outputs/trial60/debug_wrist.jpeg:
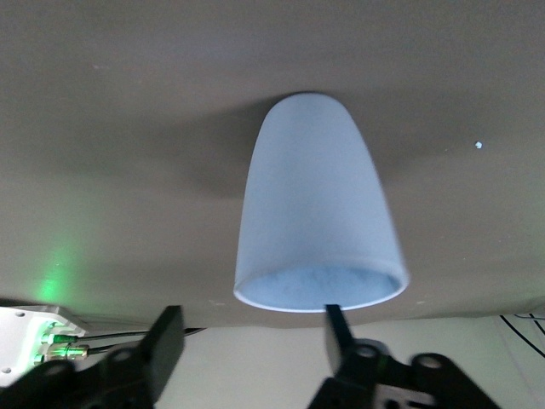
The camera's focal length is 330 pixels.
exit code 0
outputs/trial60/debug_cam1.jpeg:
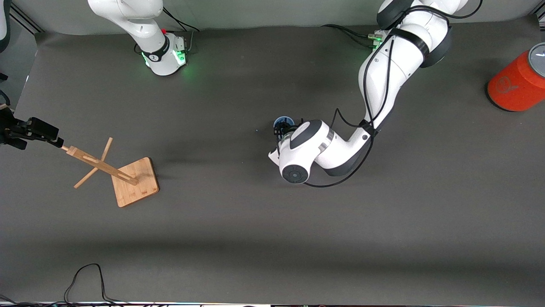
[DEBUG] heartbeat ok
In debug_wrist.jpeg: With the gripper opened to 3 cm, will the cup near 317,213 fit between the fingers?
No
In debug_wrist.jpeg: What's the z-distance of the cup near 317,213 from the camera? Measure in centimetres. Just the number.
13
